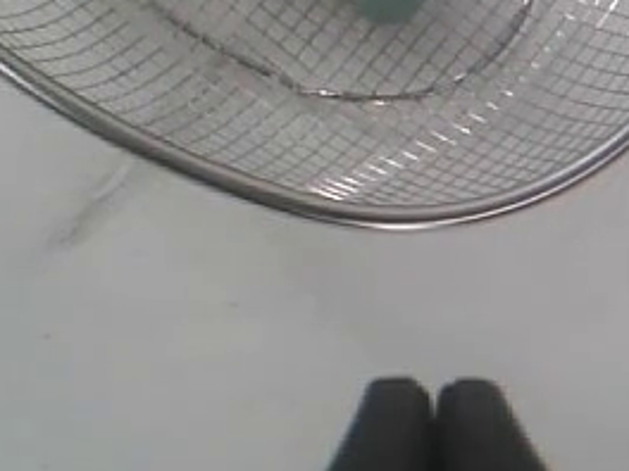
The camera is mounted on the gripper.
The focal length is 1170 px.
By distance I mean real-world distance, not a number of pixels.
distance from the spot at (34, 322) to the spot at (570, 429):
16.4 cm.
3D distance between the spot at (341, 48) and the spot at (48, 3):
9.1 cm.
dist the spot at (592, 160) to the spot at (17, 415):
18.1 cm.
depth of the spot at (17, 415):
35.6 cm.
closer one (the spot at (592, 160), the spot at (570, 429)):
The spot at (592, 160).
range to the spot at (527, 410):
35.8 cm.
